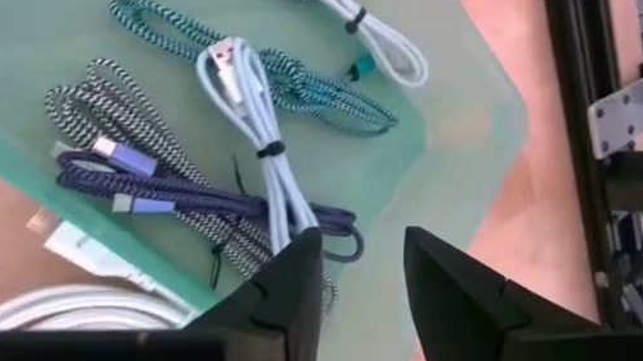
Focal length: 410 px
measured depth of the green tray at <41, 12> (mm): 163
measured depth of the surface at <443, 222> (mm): 289
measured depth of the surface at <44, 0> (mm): 163
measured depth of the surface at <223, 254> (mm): 203
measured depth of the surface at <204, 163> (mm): 200
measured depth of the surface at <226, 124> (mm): 205
